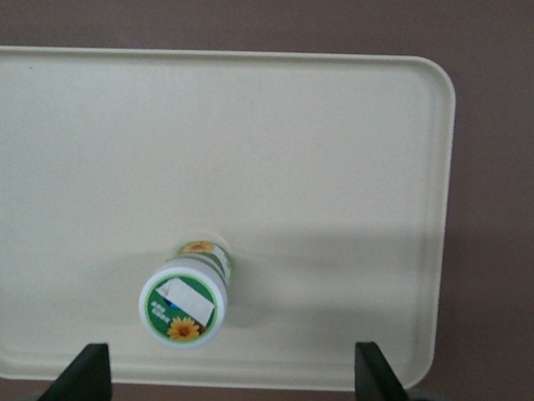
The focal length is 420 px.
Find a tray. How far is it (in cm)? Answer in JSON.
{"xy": [287, 158], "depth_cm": 33.2}
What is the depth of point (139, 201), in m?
0.34
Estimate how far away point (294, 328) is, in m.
0.35
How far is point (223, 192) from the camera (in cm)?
33.6
